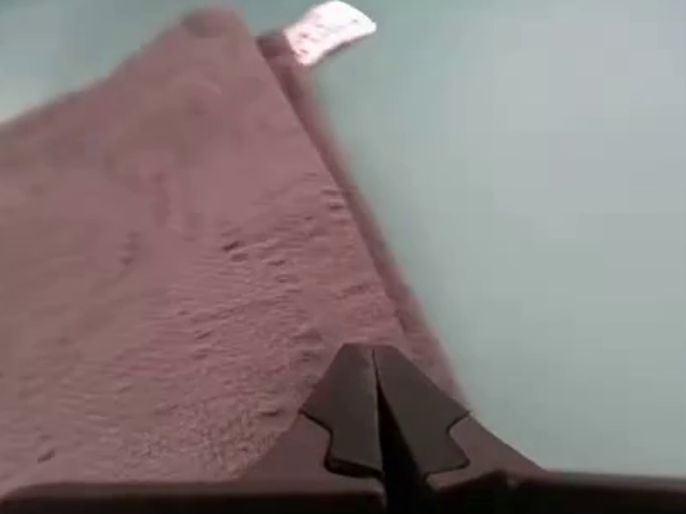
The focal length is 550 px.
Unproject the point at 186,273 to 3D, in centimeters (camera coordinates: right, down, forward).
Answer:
(-5.0, 0.5, 17.4)

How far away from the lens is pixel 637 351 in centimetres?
12.1

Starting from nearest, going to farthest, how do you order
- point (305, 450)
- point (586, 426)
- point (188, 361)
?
point (305, 450) → point (586, 426) → point (188, 361)

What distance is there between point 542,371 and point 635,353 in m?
0.02

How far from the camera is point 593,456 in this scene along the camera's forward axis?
0.11 m

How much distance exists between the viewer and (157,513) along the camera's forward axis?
0.03 m

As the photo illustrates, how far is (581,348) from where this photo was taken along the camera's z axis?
126 millimetres

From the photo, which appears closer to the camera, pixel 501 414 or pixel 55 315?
pixel 501 414

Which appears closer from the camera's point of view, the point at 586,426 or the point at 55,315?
the point at 586,426

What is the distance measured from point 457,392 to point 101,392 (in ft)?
0.33

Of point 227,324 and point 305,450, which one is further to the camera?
point 227,324

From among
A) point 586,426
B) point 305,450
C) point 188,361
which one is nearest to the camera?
point 305,450

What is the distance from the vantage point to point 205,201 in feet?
0.63

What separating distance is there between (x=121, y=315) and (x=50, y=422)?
1.46 inches

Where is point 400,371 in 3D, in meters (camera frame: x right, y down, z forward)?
(0.009, 0.019, 0.091)

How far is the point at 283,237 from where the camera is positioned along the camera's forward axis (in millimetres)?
176

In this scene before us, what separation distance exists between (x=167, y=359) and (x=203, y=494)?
13.1cm

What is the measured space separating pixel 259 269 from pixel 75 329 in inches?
2.45

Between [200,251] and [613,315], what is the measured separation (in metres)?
0.12

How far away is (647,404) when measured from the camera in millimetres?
113

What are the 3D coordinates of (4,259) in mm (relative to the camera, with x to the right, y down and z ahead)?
(-125, 1, 195)

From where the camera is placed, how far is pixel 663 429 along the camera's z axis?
0.358ft

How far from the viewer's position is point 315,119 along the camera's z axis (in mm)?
218
